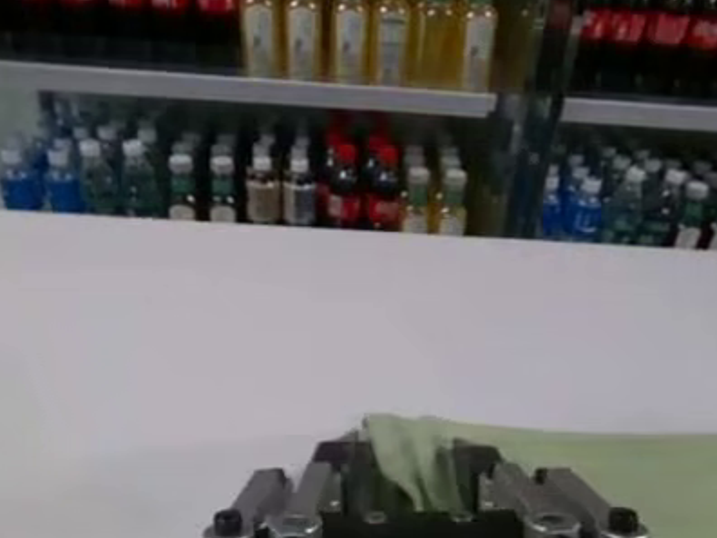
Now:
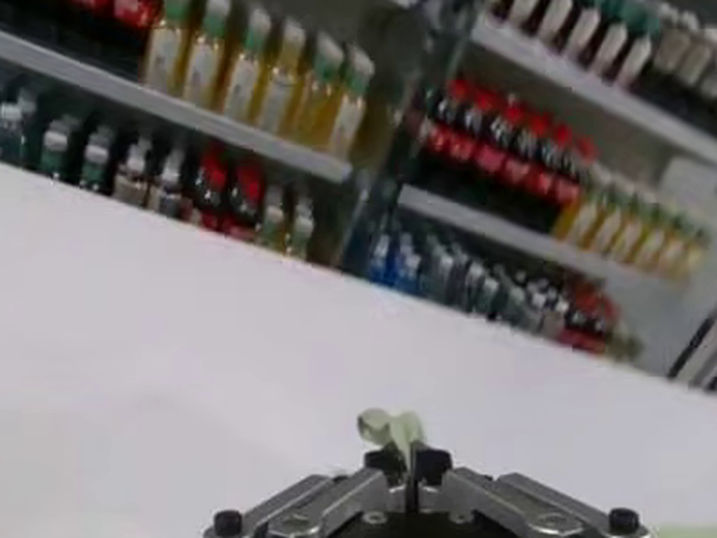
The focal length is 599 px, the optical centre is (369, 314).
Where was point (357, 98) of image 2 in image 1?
[484, 8]
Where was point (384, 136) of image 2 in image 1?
[528, 47]
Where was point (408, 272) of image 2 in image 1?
[589, 200]
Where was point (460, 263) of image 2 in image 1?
[651, 172]
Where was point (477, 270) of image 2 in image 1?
[675, 176]
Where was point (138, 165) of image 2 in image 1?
[265, 164]
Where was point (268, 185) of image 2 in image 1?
[405, 145]
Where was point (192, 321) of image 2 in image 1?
[336, 397]
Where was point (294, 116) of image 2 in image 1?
[415, 56]
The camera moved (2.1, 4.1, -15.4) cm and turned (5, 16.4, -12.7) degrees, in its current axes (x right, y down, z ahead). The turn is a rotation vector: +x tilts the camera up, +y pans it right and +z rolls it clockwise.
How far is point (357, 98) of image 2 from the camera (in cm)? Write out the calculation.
Match in image 1: (484, 8)
Lens distortion: small
Corrected for the turn = (484, 8) rotated by (-5, -16.4, 12.7) degrees = (366, 90)
Parallax in x = 366 - 357 = 9 px, too small to triangulate
Depth ~ 120.4 cm
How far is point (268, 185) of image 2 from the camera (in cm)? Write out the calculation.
Match in image 1: (405, 145)
Lens distortion: small
Corrected for the turn = (405, 145) rotated by (-5, -16.4, 12.7) degrees = (264, 191)
Parallax in y = 191 - 185 = 6 px, too small to triangulate
Depth ~ 139.3 cm
